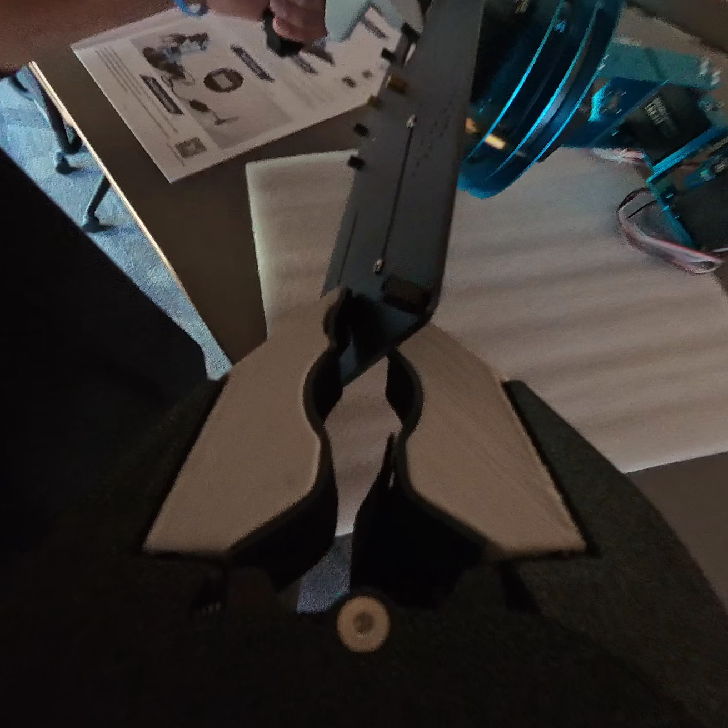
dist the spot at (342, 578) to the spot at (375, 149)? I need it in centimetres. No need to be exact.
19 centimetres
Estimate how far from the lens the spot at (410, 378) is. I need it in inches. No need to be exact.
4 inches
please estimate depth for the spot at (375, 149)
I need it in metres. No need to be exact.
0.17 metres
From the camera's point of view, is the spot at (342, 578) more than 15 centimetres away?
Yes
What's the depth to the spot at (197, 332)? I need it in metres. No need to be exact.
1.52 metres
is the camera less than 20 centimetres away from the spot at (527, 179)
No
